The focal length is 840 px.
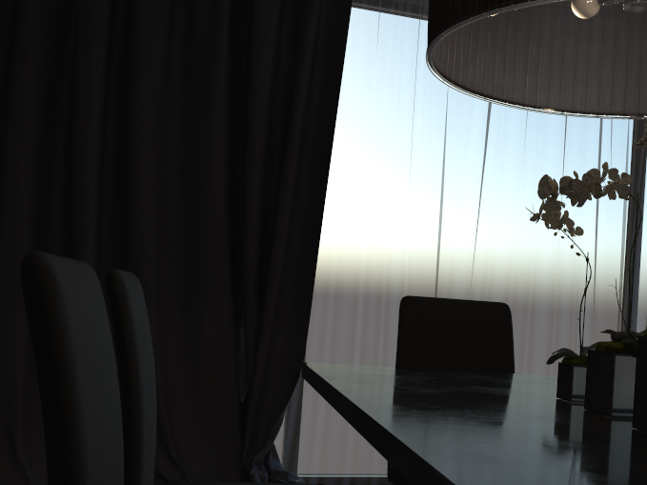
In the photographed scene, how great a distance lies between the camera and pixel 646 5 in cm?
127

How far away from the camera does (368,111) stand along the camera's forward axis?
13.9ft

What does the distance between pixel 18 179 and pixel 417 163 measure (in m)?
1.89

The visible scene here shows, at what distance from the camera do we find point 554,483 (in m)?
0.84

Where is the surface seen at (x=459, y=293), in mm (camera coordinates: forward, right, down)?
(4321, 710, 268)

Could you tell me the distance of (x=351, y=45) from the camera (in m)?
4.31

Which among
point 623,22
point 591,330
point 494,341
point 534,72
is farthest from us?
point 591,330

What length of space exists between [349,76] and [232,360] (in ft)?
5.06

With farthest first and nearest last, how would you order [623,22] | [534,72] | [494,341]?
1. [494,341]
2. [534,72]
3. [623,22]

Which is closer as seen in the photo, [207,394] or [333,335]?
[207,394]

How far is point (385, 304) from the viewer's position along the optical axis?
427 cm

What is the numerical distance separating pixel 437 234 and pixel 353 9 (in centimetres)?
123

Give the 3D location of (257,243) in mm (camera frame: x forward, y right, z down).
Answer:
(3955, -303, 6)

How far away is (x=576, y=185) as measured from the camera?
1.44 metres

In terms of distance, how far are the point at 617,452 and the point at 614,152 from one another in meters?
3.83

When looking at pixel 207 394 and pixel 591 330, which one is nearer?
pixel 207 394

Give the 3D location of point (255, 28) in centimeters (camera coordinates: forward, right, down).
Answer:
(394, -30, -98)

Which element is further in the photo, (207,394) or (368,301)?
(368,301)

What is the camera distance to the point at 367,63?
424 cm

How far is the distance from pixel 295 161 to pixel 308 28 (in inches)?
24.7

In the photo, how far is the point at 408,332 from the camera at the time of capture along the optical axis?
2.60 meters

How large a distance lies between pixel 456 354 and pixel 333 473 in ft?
5.79

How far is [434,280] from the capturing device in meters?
4.30
